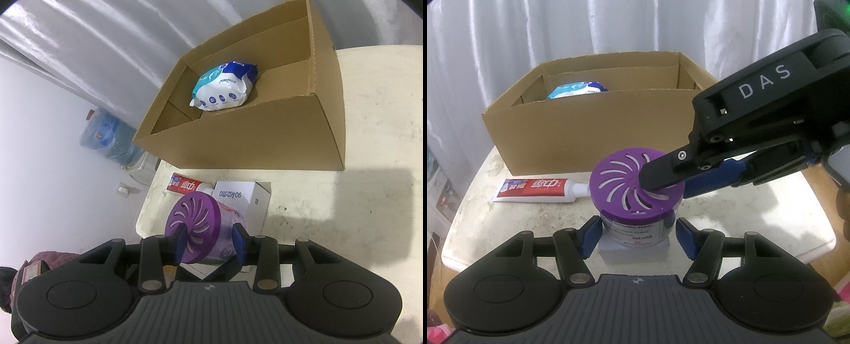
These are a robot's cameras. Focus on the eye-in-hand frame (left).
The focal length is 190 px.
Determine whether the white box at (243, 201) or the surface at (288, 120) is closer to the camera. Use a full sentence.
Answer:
Between the surface at (288, 120) and the white box at (243, 201), the nearer to the camera turns out to be the surface at (288, 120).
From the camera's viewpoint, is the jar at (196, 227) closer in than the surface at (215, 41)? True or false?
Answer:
True.
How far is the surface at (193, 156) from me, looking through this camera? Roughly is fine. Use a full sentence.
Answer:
Relative to the camera, the surface at (193, 156) sits at a depth of 0.28 m.
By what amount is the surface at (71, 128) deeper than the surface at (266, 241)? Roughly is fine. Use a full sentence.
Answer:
The surface at (71, 128) sits deeper in the scene than the surface at (266, 241), by 0.80 m.
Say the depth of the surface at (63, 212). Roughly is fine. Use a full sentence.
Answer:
In this image, the depth of the surface at (63, 212) is roughly 0.92 m.
